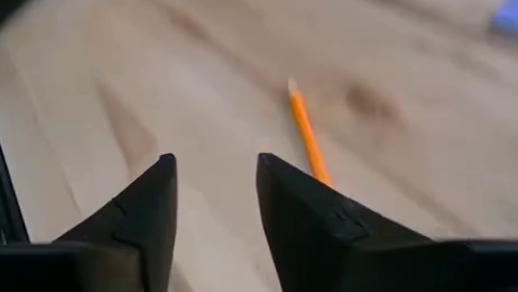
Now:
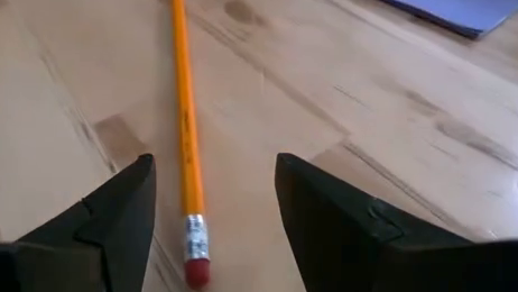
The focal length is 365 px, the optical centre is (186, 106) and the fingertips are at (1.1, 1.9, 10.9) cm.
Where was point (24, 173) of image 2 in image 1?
out of view
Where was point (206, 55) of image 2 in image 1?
[345, 176]
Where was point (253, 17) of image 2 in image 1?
[378, 106]
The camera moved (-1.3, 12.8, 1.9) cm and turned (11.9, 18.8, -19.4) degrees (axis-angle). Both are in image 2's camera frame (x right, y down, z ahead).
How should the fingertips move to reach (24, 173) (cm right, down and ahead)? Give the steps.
Match in image 1: out of view, so can't triangulate
Depth by eye ≈ 13.9 cm
Right of the camera = (x − centre x) × depth ÷ focal length = (24 − 186) × 13.9 ÷ 365 = -6.2 cm
Down from the camera = (y − centre y) × depth ÷ focal length = (173 − 106) × 13.9 ÷ 365 = 2.6 cm
Offset = (right, down, depth) − fingertips = (-6.2, 2.6, 13.9) − (1.1, 1.9, 10.9) = (-7.3, 0.7, 3.0) cm
Between the fingers? no
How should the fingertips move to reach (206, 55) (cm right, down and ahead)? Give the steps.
Match in image 1: (345, 176)
Lens distortion: small
Without the rotation = (345, 176) rotated by (-11.9, -18.8, 19.4) degrees = (180, 280)
Parallax in y = 280 − 55 = 225 px
Pixels from centre = 280 − 106 = 174 px
Depth = (focal length × move down − pixels from centre × move ahead) ÷ parallax = (365 × 12.8 − 174 × 1.9) ÷ 225 = (4672 − 330.6) ÷ 225 = 4341.4 ÷ 225 = 19.3 cm
Right of the camera = (x − centre x) × depth ÷ focal length = (206 − 186) × 19.3 ÷ 365 = 1.1 cm
Down from the camera = (y − centre y) × depth ÷ focal length = (55 − 106) × 19.3 ÷ 365 = -2.7 cm
Offset = (right, down, depth) − fingertips = (1.1, -2.7, 19.3) − (1.1, 1.9, 10.9) = (0.0, -4.6, 8.4) cm
Between the fingers? no
